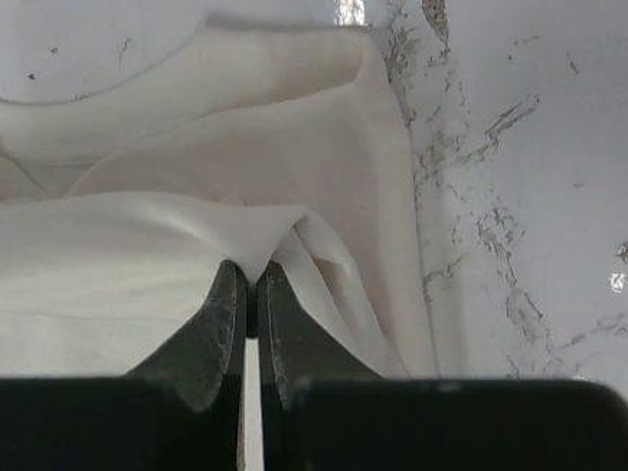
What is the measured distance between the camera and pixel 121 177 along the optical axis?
239 mm

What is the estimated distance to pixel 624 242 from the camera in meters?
0.183

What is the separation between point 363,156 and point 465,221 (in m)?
0.042

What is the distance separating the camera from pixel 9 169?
0.276 metres

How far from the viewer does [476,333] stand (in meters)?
0.222

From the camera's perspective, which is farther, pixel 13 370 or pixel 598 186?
pixel 13 370

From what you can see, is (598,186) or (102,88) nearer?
(598,186)

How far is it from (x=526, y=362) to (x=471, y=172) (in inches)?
3.09

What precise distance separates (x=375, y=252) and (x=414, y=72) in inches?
2.61

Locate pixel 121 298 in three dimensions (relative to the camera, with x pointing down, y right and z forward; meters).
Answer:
(0.022, -0.067, 0.192)

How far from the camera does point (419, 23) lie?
17.2cm

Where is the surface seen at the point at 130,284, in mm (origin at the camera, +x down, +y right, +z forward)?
(16, -62, 185)

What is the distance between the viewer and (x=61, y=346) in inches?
11.25

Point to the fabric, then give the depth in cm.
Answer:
(251, 264), 14.0 cm

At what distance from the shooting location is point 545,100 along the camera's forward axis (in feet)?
0.559

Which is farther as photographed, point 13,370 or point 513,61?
point 13,370

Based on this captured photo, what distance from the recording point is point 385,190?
7.82 inches

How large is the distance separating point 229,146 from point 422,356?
0.112 metres
